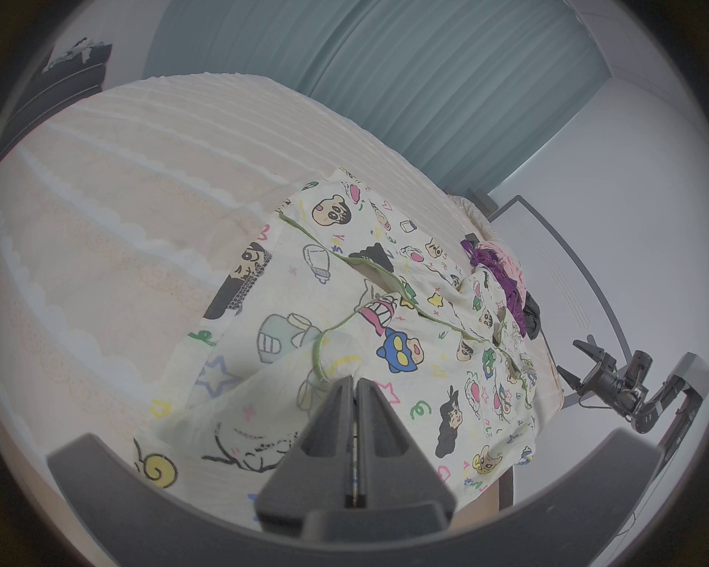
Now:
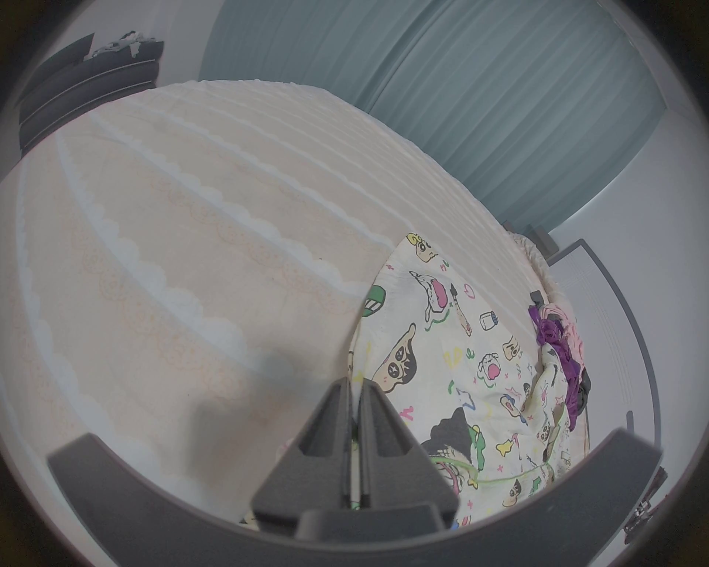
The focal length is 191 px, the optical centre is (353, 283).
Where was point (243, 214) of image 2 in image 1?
[225, 151]
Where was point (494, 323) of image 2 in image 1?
[413, 228]
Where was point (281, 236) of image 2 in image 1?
[250, 162]
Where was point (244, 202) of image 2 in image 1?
[224, 147]
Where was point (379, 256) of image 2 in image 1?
[314, 177]
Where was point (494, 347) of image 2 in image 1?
[416, 245]
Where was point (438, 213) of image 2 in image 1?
[366, 166]
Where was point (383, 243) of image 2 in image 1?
[317, 172]
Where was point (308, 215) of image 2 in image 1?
[265, 154]
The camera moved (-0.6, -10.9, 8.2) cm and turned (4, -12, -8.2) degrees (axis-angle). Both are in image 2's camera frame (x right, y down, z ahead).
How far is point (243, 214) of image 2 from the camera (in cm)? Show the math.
In image 1: (225, 151)
Lens distortion: too large to triangulate
Depth by eye ~ 13.0 cm
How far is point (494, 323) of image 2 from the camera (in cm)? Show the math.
In image 1: (413, 228)
Lens distortion: too large to triangulate
Depth by eye ~ 22.1 cm
